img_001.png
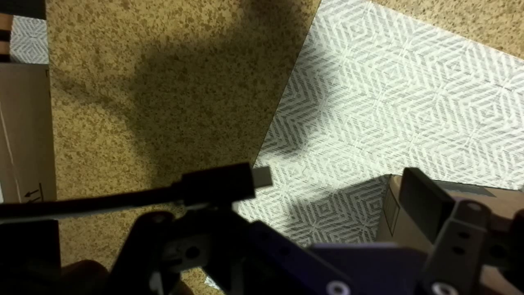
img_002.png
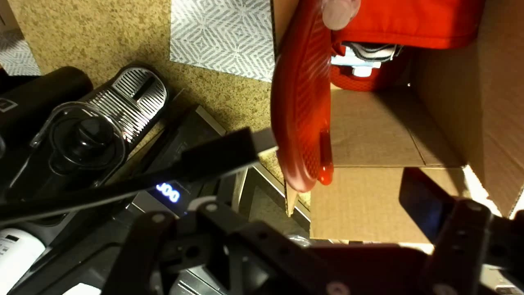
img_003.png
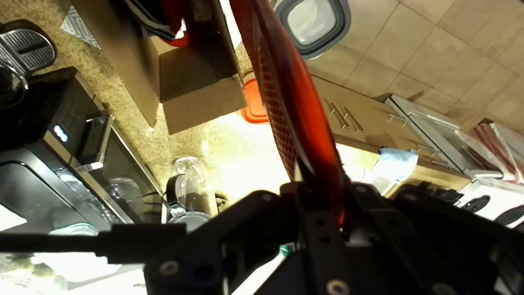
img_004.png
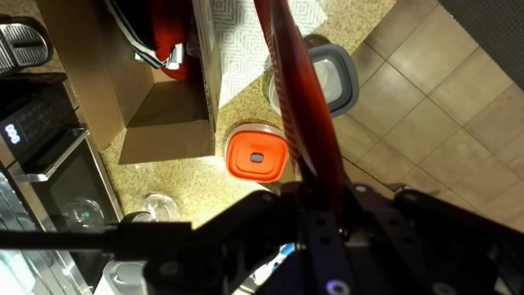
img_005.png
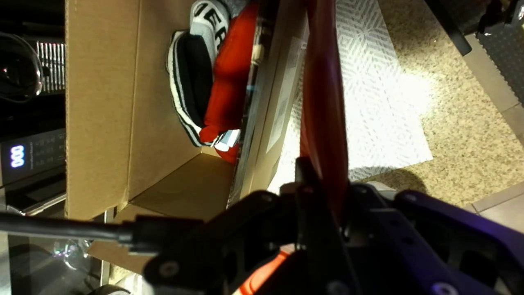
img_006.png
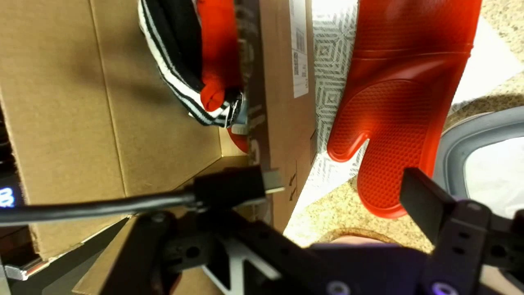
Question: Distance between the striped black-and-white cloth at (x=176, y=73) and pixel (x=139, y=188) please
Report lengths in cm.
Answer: 13.0

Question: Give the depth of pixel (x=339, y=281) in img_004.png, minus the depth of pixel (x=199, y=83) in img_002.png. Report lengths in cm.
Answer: -50.0

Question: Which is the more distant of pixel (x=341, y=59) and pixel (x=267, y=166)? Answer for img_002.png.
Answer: pixel (x=267, y=166)

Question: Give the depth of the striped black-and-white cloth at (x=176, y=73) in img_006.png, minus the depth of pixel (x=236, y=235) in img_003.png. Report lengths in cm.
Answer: 19.3

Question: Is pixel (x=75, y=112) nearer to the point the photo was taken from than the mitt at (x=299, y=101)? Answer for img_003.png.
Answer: no

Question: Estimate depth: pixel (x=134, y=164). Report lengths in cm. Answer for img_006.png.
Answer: 31.9

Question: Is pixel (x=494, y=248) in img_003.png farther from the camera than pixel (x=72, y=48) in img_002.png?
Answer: no

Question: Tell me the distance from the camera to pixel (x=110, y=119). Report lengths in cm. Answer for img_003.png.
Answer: 76.3

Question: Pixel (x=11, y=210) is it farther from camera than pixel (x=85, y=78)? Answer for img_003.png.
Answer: no

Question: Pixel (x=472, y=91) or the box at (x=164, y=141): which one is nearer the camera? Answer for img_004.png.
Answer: box at (x=164, y=141)

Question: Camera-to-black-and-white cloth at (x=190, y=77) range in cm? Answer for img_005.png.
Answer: 38.0

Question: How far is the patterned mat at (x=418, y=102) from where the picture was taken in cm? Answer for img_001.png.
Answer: 37.9

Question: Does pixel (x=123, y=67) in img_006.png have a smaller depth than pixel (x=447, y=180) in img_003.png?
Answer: yes

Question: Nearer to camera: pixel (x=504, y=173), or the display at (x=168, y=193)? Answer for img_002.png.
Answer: pixel (x=504, y=173)

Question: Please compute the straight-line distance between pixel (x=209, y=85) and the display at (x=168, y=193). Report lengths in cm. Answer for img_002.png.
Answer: 25.5

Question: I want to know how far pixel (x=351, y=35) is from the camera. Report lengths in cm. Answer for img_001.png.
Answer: 37.1

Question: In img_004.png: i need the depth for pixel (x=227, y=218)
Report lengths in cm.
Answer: 10.8

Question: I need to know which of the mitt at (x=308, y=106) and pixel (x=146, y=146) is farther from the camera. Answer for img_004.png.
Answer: pixel (x=146, y=146)

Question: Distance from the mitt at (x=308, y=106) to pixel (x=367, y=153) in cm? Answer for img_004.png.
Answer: 185.7

